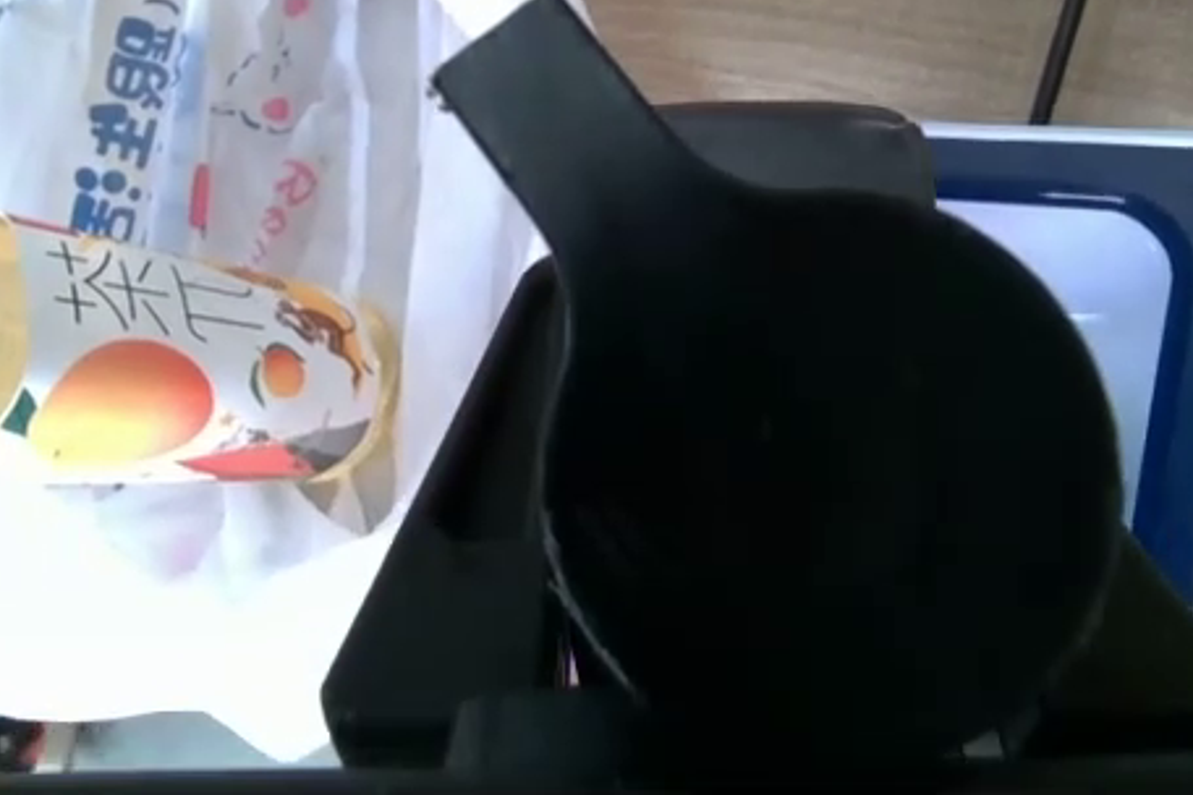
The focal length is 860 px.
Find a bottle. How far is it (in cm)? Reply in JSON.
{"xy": [35, 354], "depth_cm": 20.3}
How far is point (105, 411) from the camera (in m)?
0.219
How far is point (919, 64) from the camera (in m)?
0.240
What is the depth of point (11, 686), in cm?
23.5
